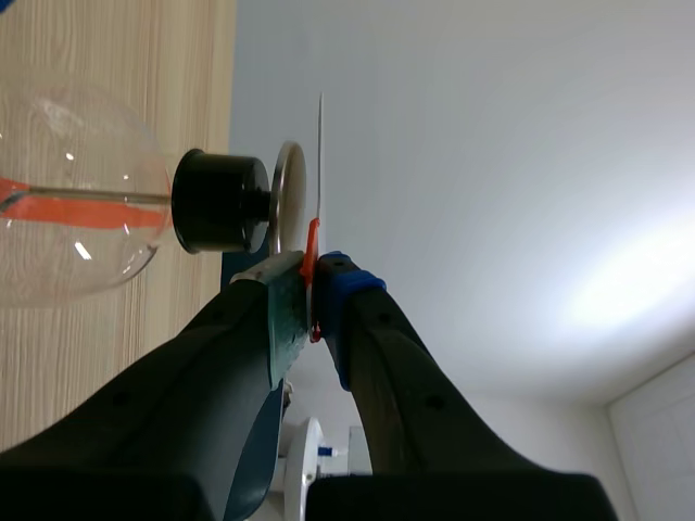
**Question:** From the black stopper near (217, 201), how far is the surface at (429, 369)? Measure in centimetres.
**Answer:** 10.3

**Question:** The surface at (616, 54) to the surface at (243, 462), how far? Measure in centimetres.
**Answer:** 103.2

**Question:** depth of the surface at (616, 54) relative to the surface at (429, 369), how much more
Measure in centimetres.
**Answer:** 79.5

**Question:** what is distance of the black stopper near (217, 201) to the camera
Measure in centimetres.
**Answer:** 14.8

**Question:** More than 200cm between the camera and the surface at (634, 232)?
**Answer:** no

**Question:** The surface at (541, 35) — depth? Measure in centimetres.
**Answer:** 84.6

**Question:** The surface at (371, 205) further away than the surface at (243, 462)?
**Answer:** yes

